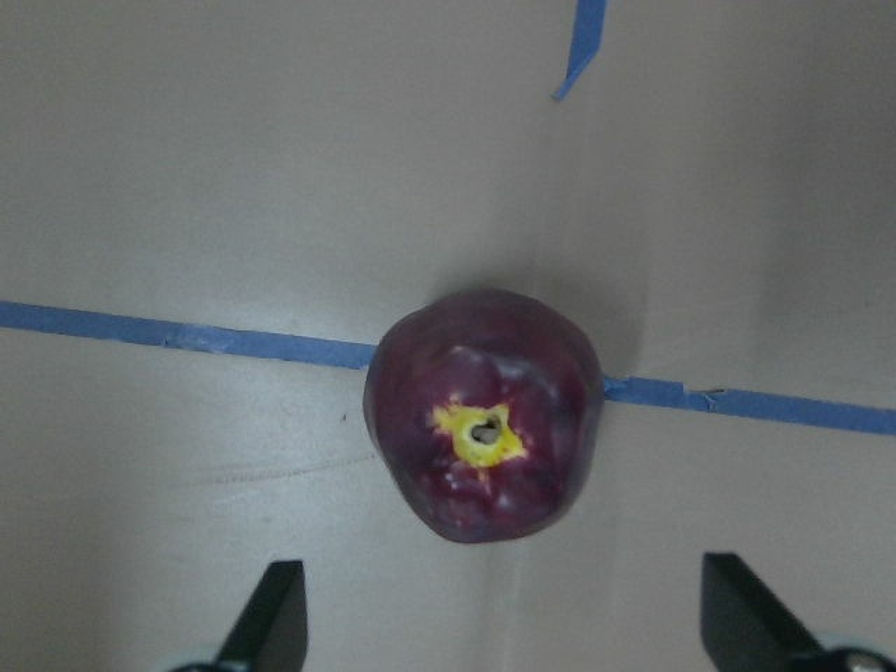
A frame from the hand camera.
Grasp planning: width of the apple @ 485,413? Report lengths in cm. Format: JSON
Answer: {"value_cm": 7.0}
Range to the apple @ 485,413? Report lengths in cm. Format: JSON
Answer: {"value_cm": 17.2}
